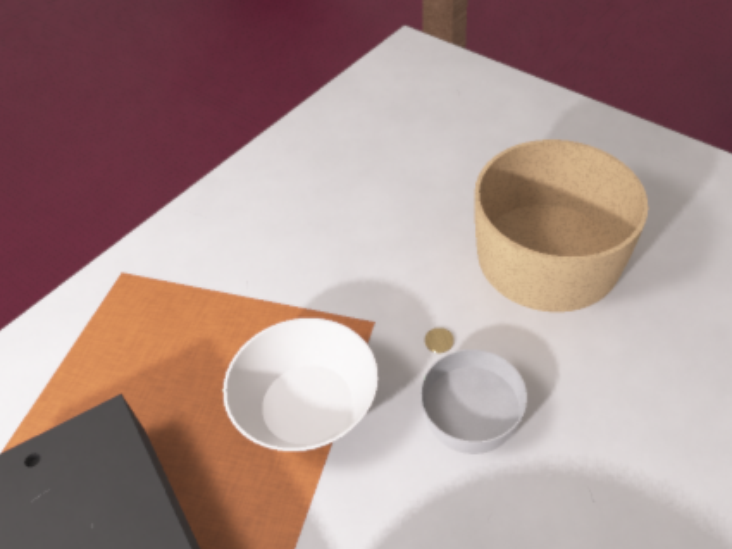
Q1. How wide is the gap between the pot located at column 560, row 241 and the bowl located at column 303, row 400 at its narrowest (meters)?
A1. ~0.117 m

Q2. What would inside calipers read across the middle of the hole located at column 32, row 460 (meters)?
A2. ~0.009 m

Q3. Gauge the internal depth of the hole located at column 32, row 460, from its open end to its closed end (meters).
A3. ~0.006 m

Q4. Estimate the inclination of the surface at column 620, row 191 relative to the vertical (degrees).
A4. ~4 degrees

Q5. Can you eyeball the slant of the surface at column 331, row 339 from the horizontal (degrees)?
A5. ~60 degrees

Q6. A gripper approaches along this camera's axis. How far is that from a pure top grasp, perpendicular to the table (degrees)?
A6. ~40 degrees

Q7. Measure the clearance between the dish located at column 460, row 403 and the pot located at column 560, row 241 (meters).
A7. ~0.061 m

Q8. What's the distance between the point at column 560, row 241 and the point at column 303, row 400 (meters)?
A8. ~0.244 m

